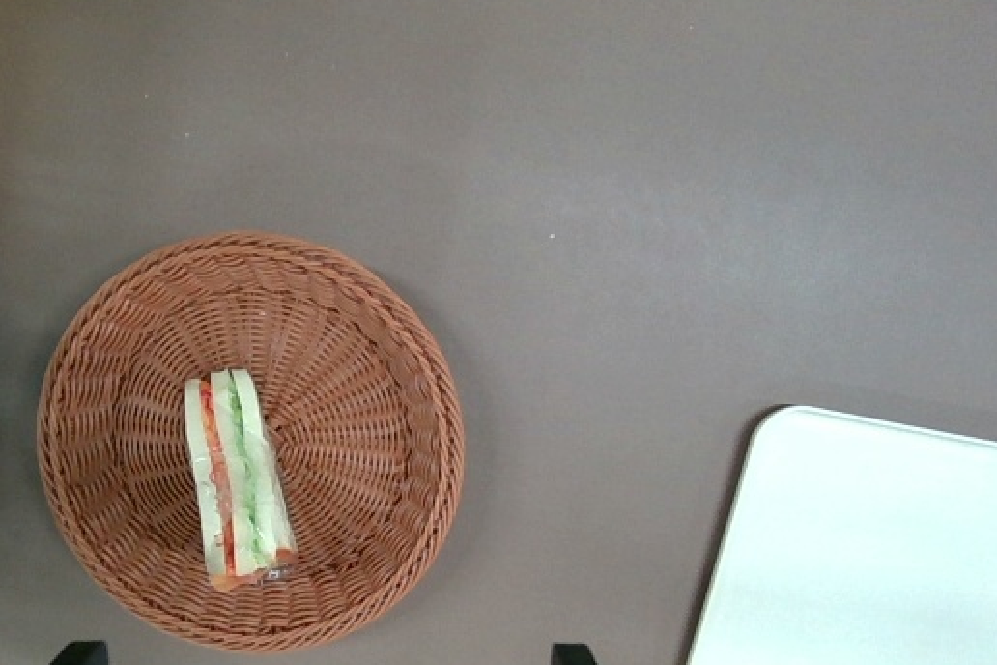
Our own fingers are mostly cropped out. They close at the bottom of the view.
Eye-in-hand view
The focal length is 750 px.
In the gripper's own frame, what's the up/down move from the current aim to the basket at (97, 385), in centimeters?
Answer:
1.1 up
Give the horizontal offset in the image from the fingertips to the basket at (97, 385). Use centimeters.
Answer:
19.4 left
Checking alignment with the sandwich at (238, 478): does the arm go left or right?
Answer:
left
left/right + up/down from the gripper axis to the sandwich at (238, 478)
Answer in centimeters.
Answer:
8.4 left, 4.1 down
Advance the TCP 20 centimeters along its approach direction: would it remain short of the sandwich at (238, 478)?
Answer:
Yep
